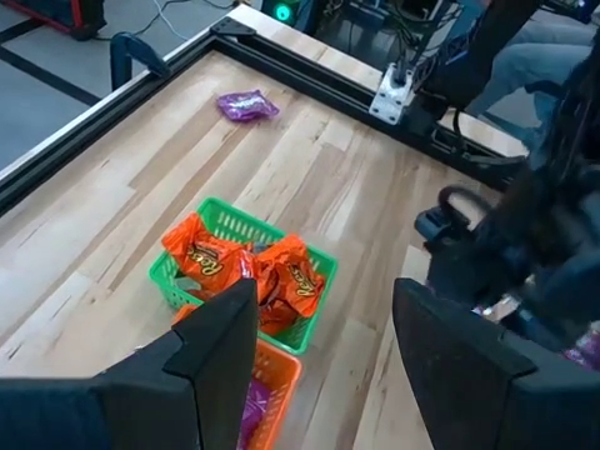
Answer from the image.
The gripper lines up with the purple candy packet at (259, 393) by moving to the left.
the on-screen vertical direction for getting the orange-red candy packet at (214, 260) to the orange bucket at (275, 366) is down
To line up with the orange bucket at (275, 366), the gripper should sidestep left.
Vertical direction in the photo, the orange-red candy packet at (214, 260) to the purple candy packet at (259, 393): down.
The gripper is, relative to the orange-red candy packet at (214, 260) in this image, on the right.
